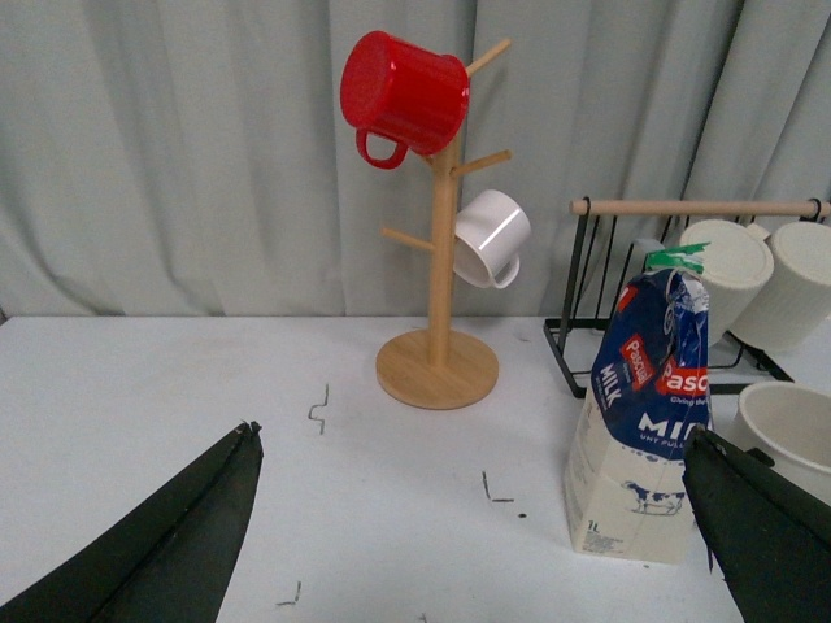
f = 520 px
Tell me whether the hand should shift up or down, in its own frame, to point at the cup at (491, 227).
Down

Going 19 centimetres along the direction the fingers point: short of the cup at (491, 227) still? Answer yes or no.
Yes

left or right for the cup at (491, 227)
Right

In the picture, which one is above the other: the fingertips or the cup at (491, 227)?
The cup at (491, 227)

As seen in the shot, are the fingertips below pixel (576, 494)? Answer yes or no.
No

